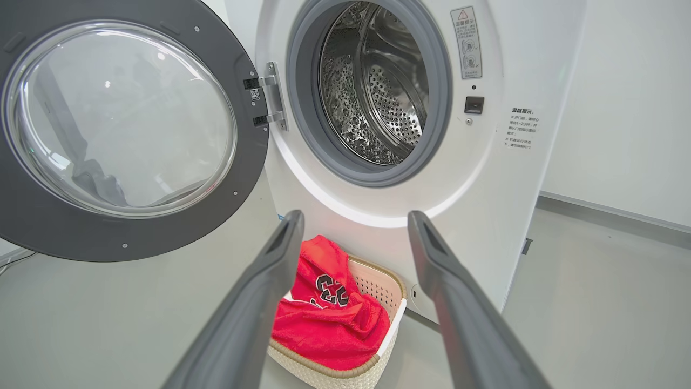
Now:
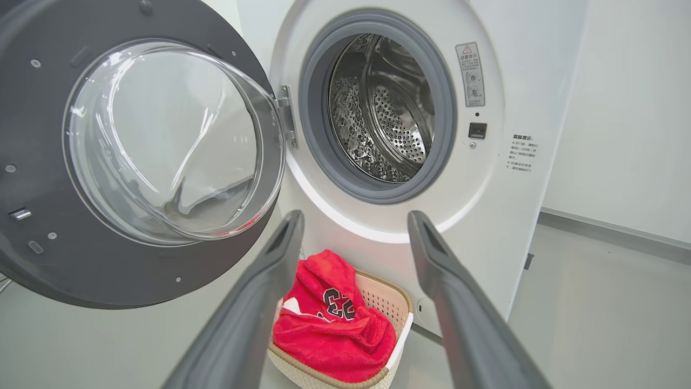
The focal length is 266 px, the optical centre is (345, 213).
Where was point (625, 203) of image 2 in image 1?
[626, 187]
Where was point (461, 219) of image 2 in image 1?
[456, 202]
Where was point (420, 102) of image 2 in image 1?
[417, 82]
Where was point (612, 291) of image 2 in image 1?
[611, 276]
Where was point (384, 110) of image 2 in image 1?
[379, 91]
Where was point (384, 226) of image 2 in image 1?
[377, 210]
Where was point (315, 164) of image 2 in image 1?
[306, 146]
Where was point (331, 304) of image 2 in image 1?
[324, 291]
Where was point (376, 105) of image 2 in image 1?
[371, 85]
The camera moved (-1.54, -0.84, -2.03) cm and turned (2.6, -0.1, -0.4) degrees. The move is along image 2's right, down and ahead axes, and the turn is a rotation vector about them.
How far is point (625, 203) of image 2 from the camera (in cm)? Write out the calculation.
Match in image 1: (626, 187)
Lens distortion: too large to triangulate
Depth by eye ≈ 75.3 cm
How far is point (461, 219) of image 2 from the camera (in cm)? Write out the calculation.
Match in image 1: (456, 202)
Lens distortion: small
With the camera's turn undone = (456, 202) rotated by (-2.6, 0.1, 0.4) degrees = (456, 215)
Parallax in x = 456 − 461 = -5 px, too small to triangulate
Depth by eye ≈ 42.7 cm
